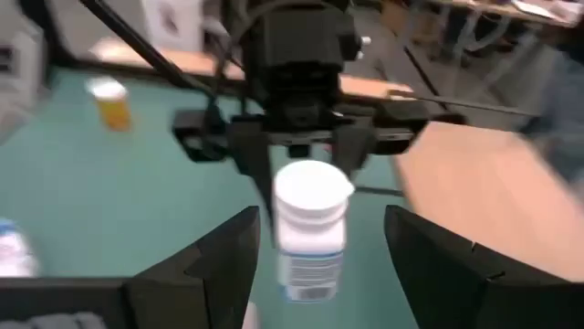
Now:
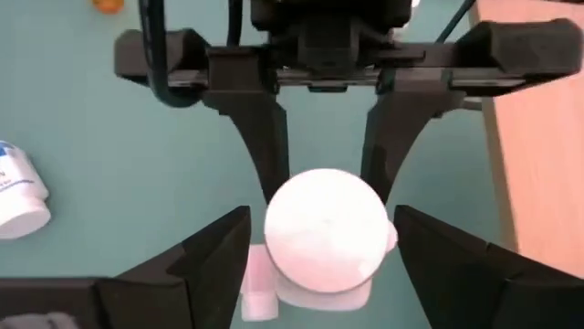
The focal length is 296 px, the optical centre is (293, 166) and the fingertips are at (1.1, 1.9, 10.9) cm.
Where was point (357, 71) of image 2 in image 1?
[317, 131]
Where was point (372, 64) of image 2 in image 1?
[324, 128]
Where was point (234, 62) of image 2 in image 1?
[248, 123]
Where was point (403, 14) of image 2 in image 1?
[338, 95]
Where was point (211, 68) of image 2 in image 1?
[231, 130]
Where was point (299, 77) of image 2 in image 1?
[284, 135]
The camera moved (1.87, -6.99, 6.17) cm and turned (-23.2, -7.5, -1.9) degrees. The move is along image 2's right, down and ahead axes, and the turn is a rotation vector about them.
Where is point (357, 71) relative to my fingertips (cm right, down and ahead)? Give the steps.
Same point in image 1: (317, 131)
Lens distortion: small
Corrected for the turn = (317, 131) rotated by (23.2, 7.5, 1.9) degrees = (367, -5)
Parallax in y = -5 - 71 = -76 px
Pixels from centre = -5 - 166 = -171 px
Depth = (focal length * move down - pixels from centre * move ahead) / parallax = (296 * (-6.99) - (-171) * 6.17) / (-76) = (-2069.04 - (-1055.07)) / (-76) = -1013.97 / (-76) = 13.3 cm
Right of the camera = (x - centre x) * depth / focal length = (357 - 293) * 13.3 / 296 = 2.9 cm
Down from the camera = (y - centre y) * depth / focal length = (71 - 166) * 13.3 / 296 = -4.3 cm
From the fingertips = (right, down, depth) - fingertips = (2.9, -4.3, 13.3) - (1.1, 1.9, 10.9) = (1.8, -6.2, 2.4) cm
Would the fingertips close on that exact spot? no
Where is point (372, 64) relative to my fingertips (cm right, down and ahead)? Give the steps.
Same point in image 1: (324, 128)
Lens distortion: small
Corrected for the turn = (324, 128) rotated by (23.2, 7.5, 1.9) degrees = (376, -9)
Parallax in y = -9 - 64 = -73 px
Pixels from centre = -9 - 166 = -175 px
Depth = (focal length * move down - pixels from centre * move ahead) / parallax = (296 * (-6.99) - (-175) * 6.17) / (-73) = (-2069.04 - (-1079.75)) / (-73) = -989.29 / (-73) = 13.6 cm
Right of the camera = (x - centre x) * depth / focal length = (372 - 293) * 13.6 / 296 = 3.6 cm
Down from the camera = (y - centre y) * depth / focal length = (64 - 166) * 13.6 / 296 = -4.7 cm
From the fingertips = (right, down, depth) - fingertips = (3.6, -4.7, 13.6) - (1.1, 1.9, 10.9) = (2.5, -6.6, 2.7) cm
Would the fingertips close on that exact spot? no
